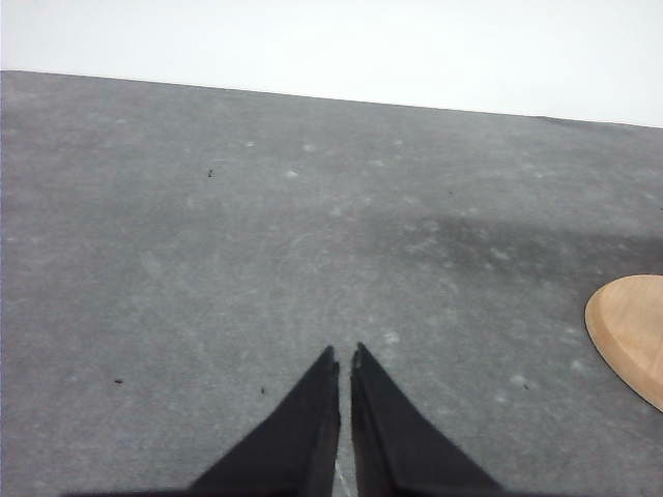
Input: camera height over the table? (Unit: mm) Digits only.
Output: 205
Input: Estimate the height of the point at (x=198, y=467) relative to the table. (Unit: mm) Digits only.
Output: 0
